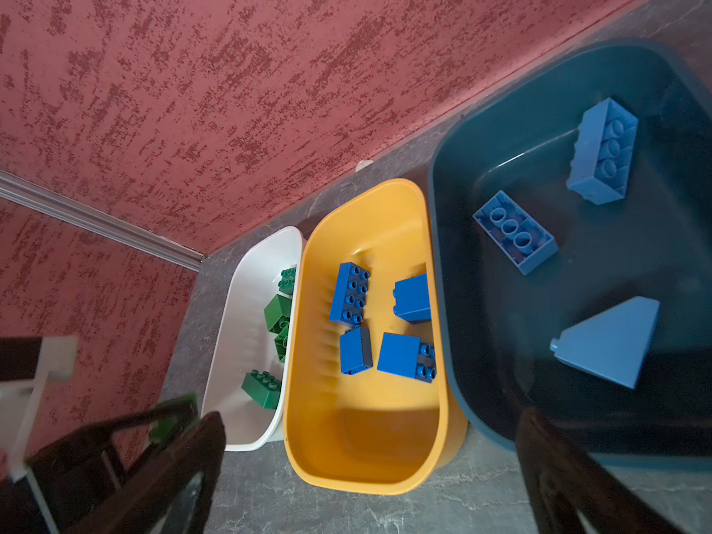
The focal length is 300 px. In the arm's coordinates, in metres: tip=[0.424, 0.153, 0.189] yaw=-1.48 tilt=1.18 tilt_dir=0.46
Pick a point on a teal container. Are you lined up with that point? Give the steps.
Teal container: at (697, 243)
Going straight down, the gripper lands at: (493, 443)
Gap right in the image ≈ 0.127 m
Gap up in the image ≈ 0.097 m
Image right, in the arm's axes = (cos(yaw), sin(yaw)) = (cos(-1.48), sin(-1.48)) = (0.091, -0.996)
Image up, in the arm's axes = (-sin(yaw), cos(yaw)) = (0.996, 0.091)
Move = gap right × image right + gap up × image up = 0.127 × (0.091, -0.996) + 0.097 × (0.996, 0.091) = (0.108, -0.118) m
Goal = tip + move = (0.424, 0.153) + (0.108, -0.118) = (0.532, 0.035) m
Distance to move = √(0.108² + (-0.118)²) = 0.160 m
Lined up (within 0.02 m)? 0.160 ≥ 0.02, so no
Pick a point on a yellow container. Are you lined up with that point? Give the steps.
Yellow container: at (373, 427)
Going straight down, the gripper lands at: (493, 443)
Gap right in the image ≈ -0.132 m
Gap up in the image ≈ 0.020 m
Image right, in the arm's axes = (cos(yaw), sin(yaw)) = (cos(-1.48), sin(-1.48)) = (0.091, -0.996)
Image up, in the arm's axes = (-sin(yaw), cos(yaw)) = (0.996, 0.091)
Move = gap right × image right + gap up × image up = -0.132 × (0.091, -0.996) + 0.020 × (0.996, 0.091) = (0.008, 0.133) m
Goal = tip + move = (0.424, 0.153) + (0.008, 0.133) = (0.432, 0.286) m
Distance to move = √(0.008² + 0.133²) = 0.133 m
Lined up (within 0.02 m)? 0.133 ≥ 0.02, so no
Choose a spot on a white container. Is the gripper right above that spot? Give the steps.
White container: at (245, 351)
Going straight down, the gripper lands at: (493, 443)
Gap right in the image ≈ -0.337 m
Gap up in the image ≈ 0.121 m
Image right, in the arm's axes = (cos(yaw), sin(yaw)) = (cos(-1.48), sin(-1.48)) = (0.091, -0.996)
Image up, in the arm's axes = (-sin(yaw), cos(yaw)) = (0.996, 0.091)
Move = gap right × image right + gap up × image up = -0.337 × (0.091, -0.996) + 0.121 × (0.996, 0.091) = (0.090, 0.347) m
Goal = tip + move = (0.424, 0.153) + (0.090, 0.347) = (0.514, 0.500) m
Distance to move = √(0.090² + 0.347²) = 0.358 m
Lined up (within 0.02 m)? 0.358 ≥ 0.02, so no
